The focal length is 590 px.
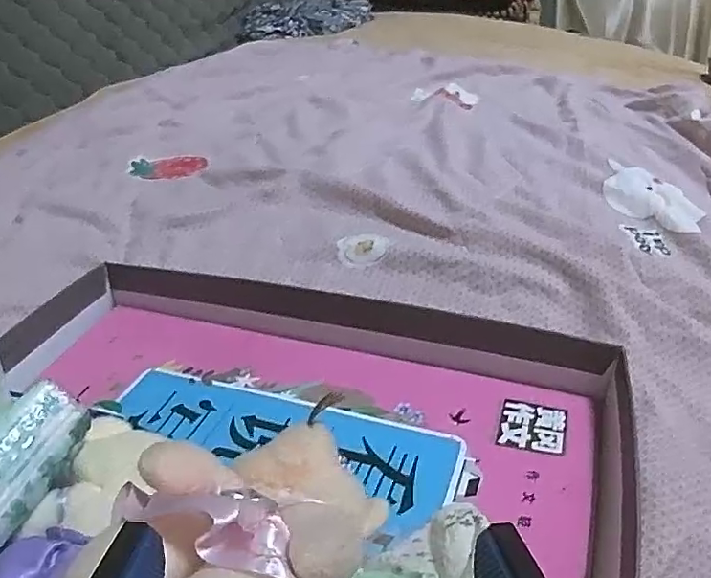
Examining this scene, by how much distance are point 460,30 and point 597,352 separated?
4.072 feet

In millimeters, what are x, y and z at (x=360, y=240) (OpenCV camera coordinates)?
(3, -32, 393)

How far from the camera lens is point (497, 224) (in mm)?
413

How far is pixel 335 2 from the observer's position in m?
1.423

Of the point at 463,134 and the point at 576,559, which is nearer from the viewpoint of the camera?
the point at 576,559

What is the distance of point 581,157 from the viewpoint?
518 millimetres

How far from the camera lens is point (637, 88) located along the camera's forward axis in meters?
0.823

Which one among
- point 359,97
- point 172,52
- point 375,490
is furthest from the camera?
point 172,52

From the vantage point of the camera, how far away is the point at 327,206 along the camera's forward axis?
1.429 ft

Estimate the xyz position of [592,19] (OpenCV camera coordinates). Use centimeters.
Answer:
(105.0, -122.9, 229.4)

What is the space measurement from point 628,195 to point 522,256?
0.529ft

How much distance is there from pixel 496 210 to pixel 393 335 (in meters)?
0.179

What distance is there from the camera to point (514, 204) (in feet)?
1.442

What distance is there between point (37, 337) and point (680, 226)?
45.2 centimetres

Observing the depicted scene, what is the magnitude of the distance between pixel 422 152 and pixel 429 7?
1342 mm

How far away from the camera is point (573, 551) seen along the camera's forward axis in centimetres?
19.3

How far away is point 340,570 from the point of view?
132mm

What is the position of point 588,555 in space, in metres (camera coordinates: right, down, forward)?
(0.088, 0.095, 0.189)

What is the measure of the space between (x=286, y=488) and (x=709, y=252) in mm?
373

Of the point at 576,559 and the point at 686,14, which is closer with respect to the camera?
the point at 576,559

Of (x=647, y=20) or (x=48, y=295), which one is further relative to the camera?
(x=647, y=20)

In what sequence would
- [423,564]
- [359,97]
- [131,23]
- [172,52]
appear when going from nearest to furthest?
[423,564], [359,97], [131,23], [172,52]

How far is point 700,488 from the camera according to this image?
0.701 ft
